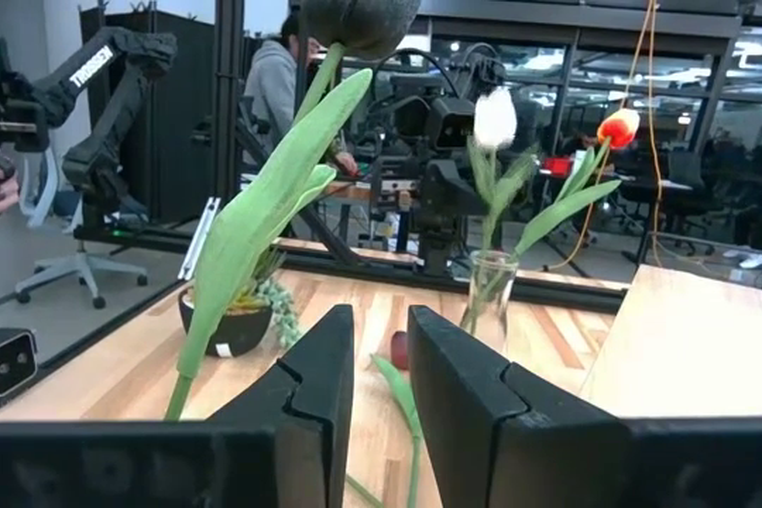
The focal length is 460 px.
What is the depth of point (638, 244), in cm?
432.8
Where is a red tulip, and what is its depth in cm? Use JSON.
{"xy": [395, 339], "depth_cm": 52.3}
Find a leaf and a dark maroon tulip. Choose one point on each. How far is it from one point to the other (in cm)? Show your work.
Leaf: pixel (580, 198), depth ≈ 40.4 cm
Dark maroon tulip: pixel (364, 23), depth ≈ 14.1 cm
Gap in the image plane ≈ 20.2 cm
Depth gap = 40.4 - 14.1 = 26.3 cm
Straight-line distance = sqrt(gap in the image plane^2 + depth gap^2) = sqrt(20.2^2 + 26.3^2) = 33.2 cm
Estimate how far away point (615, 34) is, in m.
4.135
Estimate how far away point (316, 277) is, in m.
0.752
